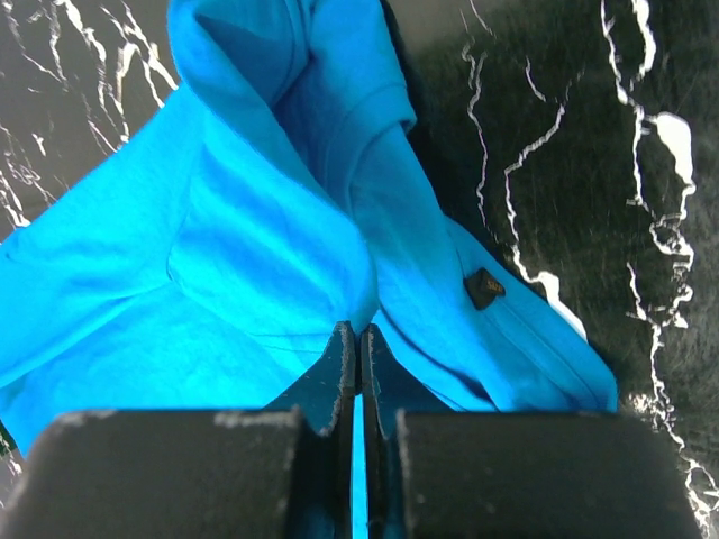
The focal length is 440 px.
the depth at the small dark fleck near x=485, y=288?

19.2cm

Say the depth of the surface at x=699, y=272.

16.8cm

Need depth of the surface at x=93, y=142 from the camera.

29.0cm

Work out how far the surface at x=87, y=194 is from the camera's viewpoint.

29.0cm

Looking at this photo, is the surface at x=436, y=307 or the surface at x=97, y=201 farther from where the picture was taken?

the surface at x=97, y=201

What's the distance from my viewpoint to the surface at x=116, y=391?

37.1cm

Let me know the depth of the surface at x=318, y=240.

20.4cm

